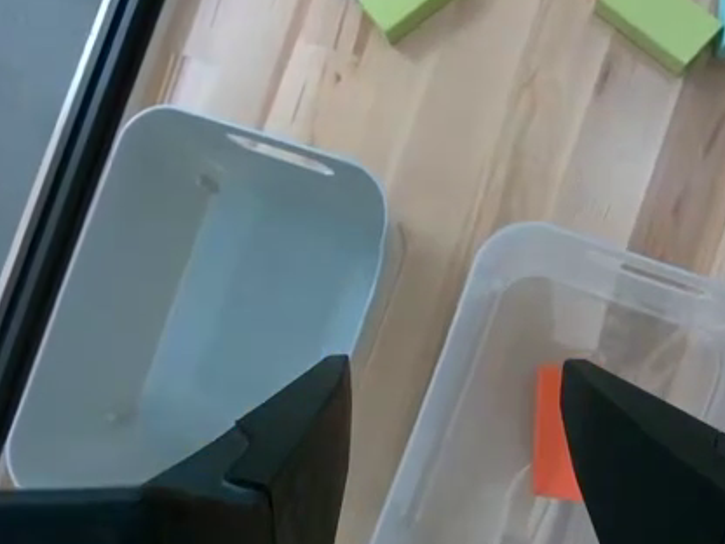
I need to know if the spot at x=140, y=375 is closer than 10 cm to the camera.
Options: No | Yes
No
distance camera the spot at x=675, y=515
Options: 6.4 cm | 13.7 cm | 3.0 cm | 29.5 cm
6.4 cm
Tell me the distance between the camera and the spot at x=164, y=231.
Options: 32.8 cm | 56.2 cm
32.8 cm
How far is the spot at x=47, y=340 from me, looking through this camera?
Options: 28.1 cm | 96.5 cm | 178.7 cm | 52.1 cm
28.1 cm
